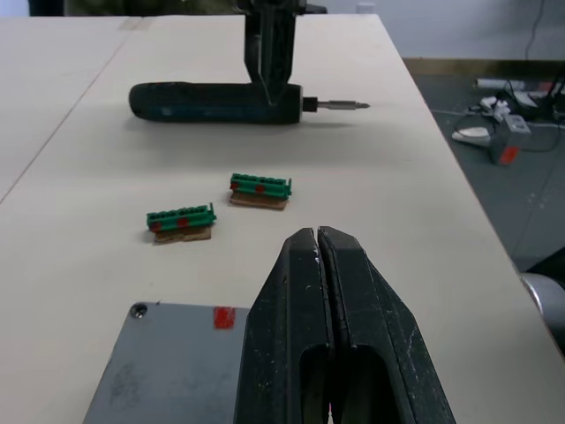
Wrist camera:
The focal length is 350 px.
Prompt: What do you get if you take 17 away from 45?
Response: It's 28

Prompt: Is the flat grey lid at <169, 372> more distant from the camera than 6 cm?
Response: yes

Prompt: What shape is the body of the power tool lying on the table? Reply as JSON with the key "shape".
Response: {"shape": "long cylinder"}

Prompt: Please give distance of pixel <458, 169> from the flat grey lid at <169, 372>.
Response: 28.6 cm

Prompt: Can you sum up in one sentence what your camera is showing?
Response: My dark gripper fingers are over a pale table holding a flat grey piece, two small green parts and a dark electric screwdriver, with another dark gripper above the screwdriver.

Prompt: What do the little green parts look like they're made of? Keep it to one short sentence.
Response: The green parts look like they're made of plastic.

